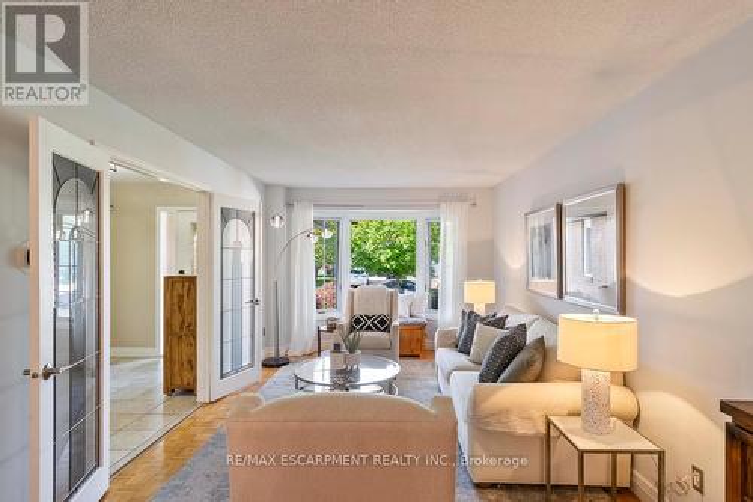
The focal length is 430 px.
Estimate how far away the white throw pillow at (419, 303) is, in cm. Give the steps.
Edge pixels: (418, 292), (418, 317)
Physical size ≈ 37.0 cm
Size in pixels = 317 − 292 = 25 px
Distance from the camera = focal length × physical size ÷ size in pixels = 430 × 37.0 ÷ 25 = 636.4 cm
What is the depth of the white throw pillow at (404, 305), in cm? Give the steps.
Edge pixels: (405, 293), (405, 317)
Physical size ≈ 35.4 cm
Size in pixels = 317 − 293 = 24 px
Distance from the camera = focal length × physical size ÷ size in pixels = 430 × 35.4 ÷ 24 = 634.2 cm
